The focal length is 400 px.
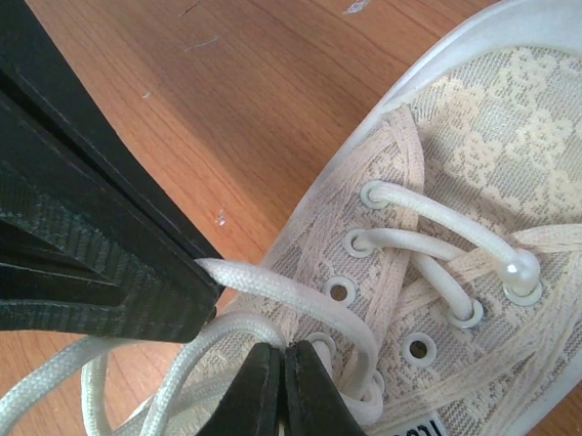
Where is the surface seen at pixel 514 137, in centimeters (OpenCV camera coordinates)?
(6.5, -2.3, 11.8)

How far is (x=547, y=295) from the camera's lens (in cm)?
10.0

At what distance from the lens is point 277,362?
8.0 centimetres

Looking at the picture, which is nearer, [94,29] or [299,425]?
[299,425]

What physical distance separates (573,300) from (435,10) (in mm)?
140

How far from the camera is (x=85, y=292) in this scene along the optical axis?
7.7 centimetres

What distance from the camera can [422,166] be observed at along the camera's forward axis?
0.11 metres

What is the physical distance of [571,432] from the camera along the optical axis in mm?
127

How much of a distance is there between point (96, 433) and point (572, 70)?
6.19 inches

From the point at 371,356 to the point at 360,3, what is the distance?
170 millimetres

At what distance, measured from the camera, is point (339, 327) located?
3.33 inches

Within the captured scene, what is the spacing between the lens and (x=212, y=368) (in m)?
0.11

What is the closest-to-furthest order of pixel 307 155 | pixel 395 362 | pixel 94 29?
pixel 395 362
pixel 307 155
pixel 94 29

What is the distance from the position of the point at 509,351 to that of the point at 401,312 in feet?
0.09

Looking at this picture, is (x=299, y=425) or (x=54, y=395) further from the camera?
(x=54, y=395)

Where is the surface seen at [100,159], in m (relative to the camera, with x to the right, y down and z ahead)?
(-0.035, -0.011, 0.071)

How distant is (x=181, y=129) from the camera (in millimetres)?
206

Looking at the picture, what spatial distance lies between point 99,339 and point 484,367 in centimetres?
8.9

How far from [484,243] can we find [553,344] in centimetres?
2.9

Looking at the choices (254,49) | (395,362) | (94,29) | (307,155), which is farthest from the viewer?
(94,29)

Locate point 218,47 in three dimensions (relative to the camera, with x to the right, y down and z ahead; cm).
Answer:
(-3.9, -9.1, 21.4)

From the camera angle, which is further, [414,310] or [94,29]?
[94,29]

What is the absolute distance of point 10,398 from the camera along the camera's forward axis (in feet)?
0.25
